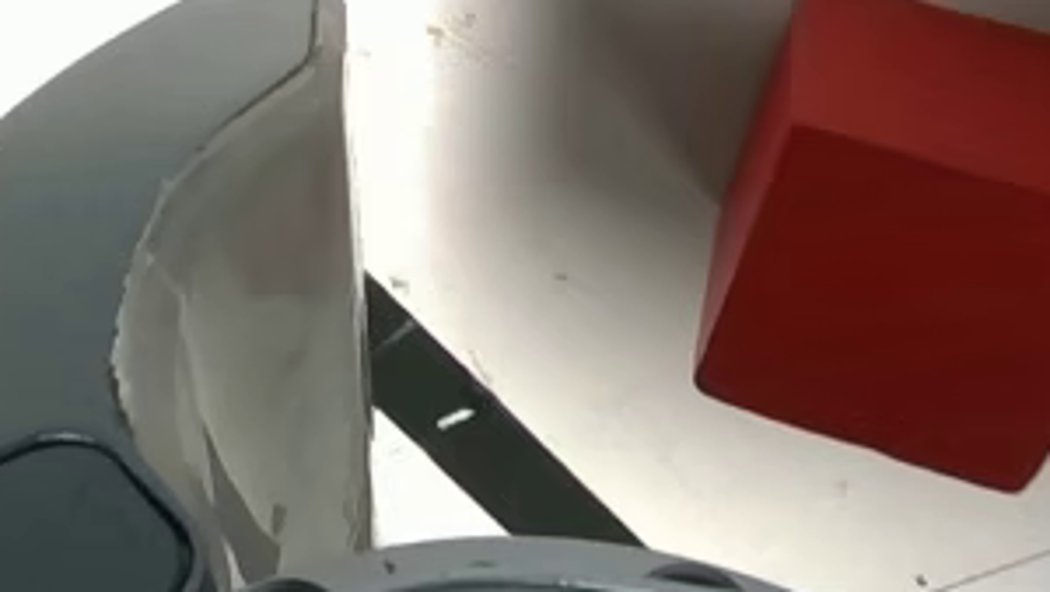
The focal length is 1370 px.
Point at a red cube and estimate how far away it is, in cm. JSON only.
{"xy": [925, 222], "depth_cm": 14.4}
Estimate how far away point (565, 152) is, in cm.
20.1
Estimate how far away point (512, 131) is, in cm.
20.2
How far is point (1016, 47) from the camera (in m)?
0.166
